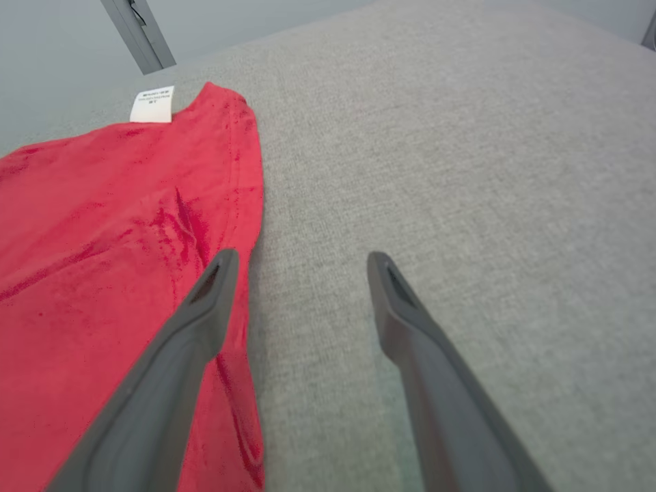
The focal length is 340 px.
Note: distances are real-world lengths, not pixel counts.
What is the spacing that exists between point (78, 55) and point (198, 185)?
0.592m

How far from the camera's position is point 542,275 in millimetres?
122

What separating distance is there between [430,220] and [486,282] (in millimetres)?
34

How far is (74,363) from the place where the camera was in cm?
12.1

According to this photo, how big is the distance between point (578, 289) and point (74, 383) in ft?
0.607

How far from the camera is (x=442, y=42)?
240 millimetres

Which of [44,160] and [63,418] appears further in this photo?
[44,160]

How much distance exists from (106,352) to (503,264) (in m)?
0.154

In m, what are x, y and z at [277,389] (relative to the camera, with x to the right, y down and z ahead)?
(-0.017, 0.048, 0.111)

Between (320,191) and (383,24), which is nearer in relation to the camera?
(320,191)

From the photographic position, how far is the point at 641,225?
0.420 feet

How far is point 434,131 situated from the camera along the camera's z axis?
177 millimetres

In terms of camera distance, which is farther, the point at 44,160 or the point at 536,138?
the point at 44,160

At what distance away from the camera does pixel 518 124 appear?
0.563ft

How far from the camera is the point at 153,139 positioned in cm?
20.3

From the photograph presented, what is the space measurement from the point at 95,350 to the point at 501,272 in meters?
0.157

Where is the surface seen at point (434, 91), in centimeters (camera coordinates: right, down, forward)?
(6.3, -9.1, 19.9)

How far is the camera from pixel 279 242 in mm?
146

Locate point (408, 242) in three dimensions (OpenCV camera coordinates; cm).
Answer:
(3.2, -0.1, 13.7)

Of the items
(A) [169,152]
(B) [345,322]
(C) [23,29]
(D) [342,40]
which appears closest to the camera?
(B) [345,322]

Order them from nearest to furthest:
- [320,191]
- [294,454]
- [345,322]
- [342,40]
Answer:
[294,454] < [345,322] < [320,191] < [342,40]

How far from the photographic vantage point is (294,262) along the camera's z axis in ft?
0.454

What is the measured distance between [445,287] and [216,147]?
0.143 metres
